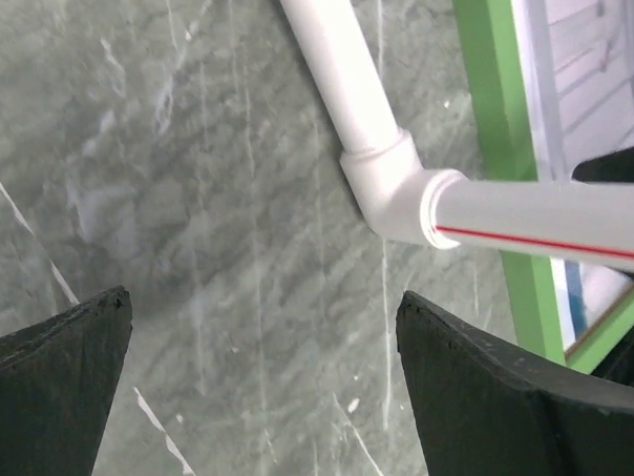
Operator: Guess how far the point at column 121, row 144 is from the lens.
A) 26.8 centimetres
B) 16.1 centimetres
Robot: B
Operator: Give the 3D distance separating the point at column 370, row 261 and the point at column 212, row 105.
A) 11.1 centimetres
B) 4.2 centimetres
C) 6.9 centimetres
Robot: A
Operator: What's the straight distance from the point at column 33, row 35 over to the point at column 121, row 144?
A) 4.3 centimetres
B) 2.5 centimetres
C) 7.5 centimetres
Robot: A
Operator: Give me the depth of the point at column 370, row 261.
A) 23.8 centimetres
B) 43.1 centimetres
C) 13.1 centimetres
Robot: A
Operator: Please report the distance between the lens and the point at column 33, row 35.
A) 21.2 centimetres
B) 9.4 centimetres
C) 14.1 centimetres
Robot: C
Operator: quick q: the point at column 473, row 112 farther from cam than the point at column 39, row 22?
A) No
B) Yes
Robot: B
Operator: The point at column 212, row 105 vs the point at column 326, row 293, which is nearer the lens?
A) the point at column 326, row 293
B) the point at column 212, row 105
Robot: B
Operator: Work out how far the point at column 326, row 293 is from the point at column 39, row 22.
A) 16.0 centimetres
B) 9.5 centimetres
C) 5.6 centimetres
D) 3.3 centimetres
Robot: A
